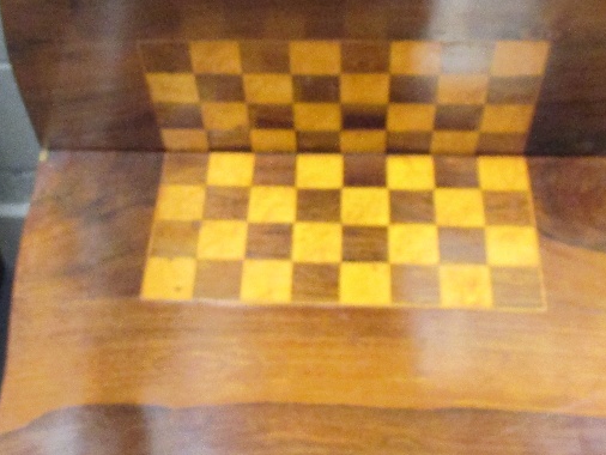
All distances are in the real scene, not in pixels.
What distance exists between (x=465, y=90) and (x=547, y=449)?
1.16 feet

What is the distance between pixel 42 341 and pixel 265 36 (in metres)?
0.38

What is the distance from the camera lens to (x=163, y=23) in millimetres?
859

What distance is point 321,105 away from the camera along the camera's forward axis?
944mm

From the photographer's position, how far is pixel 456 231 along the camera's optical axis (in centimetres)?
94

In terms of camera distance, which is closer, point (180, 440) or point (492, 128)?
point (180, 440)

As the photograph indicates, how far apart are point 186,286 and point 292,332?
12cm

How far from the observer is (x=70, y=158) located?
1009 mm

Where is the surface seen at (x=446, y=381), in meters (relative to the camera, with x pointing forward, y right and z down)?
(0.85, 0.13, 0.14)

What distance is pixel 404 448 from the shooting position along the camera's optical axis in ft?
2.65

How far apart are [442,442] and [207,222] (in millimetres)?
328

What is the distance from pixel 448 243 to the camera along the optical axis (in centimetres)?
93

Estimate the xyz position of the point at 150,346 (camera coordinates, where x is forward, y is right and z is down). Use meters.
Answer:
(0.87, -0.15, 0.12)

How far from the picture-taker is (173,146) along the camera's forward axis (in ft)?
3.29

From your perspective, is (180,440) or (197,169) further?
(197,169)

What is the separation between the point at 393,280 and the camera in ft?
2.98

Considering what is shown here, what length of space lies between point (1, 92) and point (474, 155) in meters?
0.71

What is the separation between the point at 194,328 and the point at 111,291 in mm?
97

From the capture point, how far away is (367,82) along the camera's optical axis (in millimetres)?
914

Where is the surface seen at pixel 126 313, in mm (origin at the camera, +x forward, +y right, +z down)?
(893, -178, 85)
